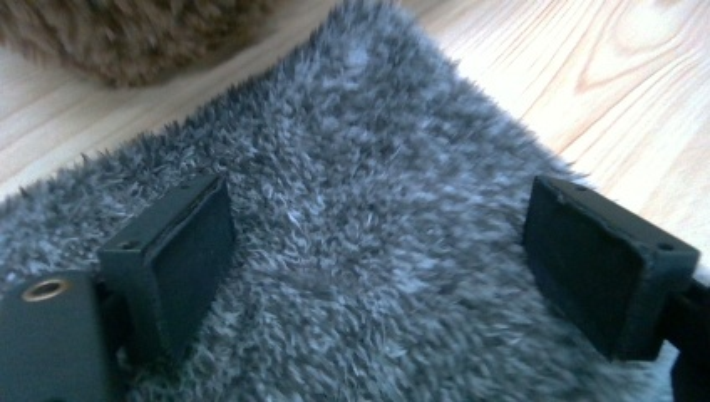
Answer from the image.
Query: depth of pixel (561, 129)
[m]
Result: 0.127 m
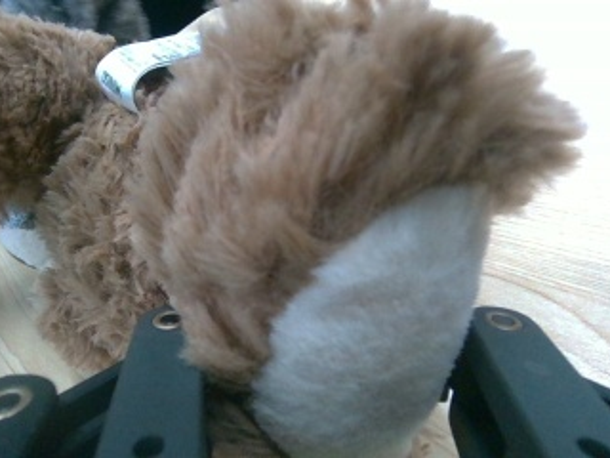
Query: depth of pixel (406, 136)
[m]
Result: 0.057 m
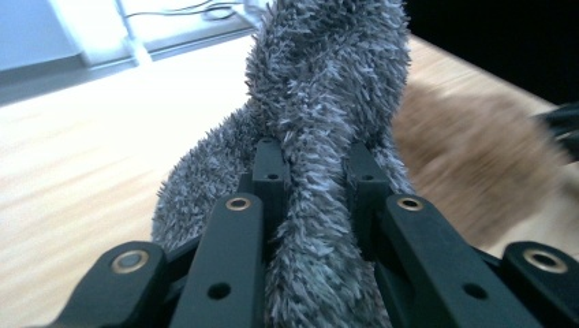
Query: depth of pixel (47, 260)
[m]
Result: 0.236 m
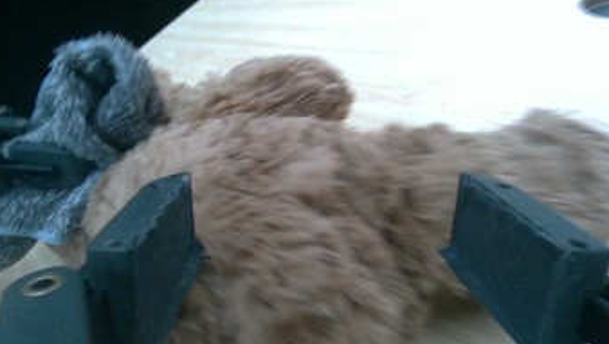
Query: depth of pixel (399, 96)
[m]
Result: 0.307 m
